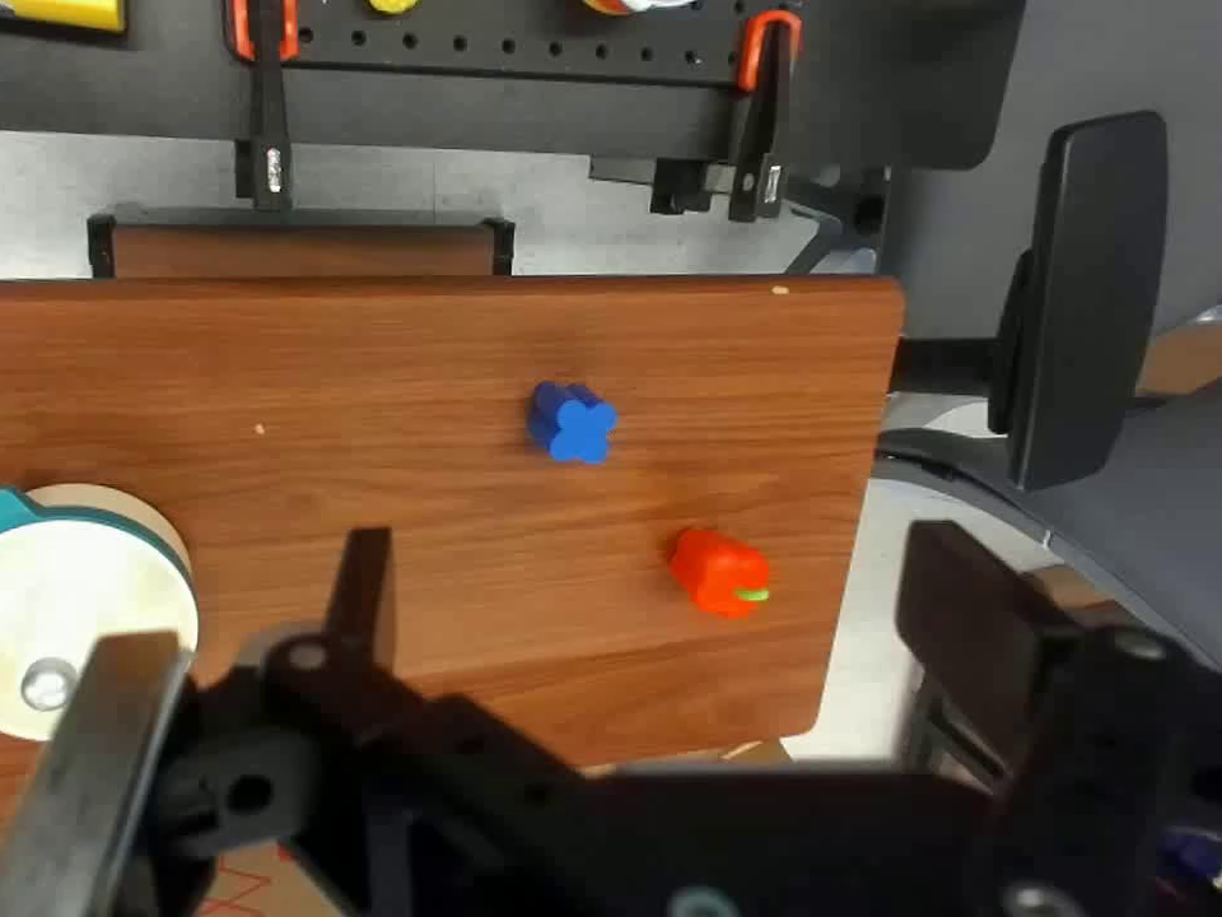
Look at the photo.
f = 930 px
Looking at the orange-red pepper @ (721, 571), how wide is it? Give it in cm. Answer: 5.0 cm
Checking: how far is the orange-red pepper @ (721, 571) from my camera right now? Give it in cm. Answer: 57.0 cm
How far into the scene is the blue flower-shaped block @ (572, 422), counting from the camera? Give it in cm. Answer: 51.6 cm
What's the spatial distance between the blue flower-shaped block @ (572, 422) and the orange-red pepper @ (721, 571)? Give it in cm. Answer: 14.1 cm
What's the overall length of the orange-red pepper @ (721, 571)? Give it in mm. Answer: 71 mm
